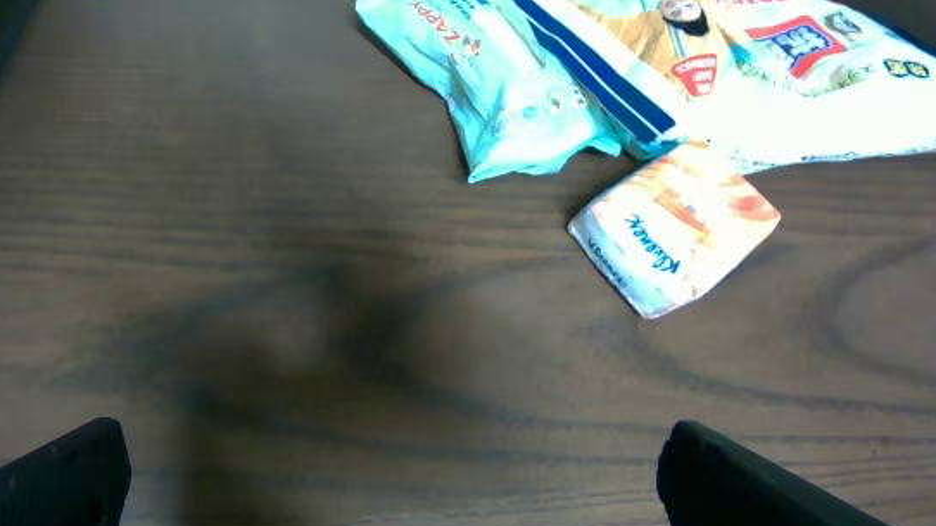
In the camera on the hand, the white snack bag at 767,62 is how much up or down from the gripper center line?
up 3.8cm
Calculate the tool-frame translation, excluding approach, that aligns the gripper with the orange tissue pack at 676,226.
right 12.1cm / down 2.1cm
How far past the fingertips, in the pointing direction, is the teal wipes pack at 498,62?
19.7cm
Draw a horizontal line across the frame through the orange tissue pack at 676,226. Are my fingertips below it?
yes
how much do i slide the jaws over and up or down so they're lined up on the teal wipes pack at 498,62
right 5.0cm / up 3.9cm
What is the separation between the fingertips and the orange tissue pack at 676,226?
19.1cm
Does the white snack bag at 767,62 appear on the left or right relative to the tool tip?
right
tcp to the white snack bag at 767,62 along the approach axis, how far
20.6cm
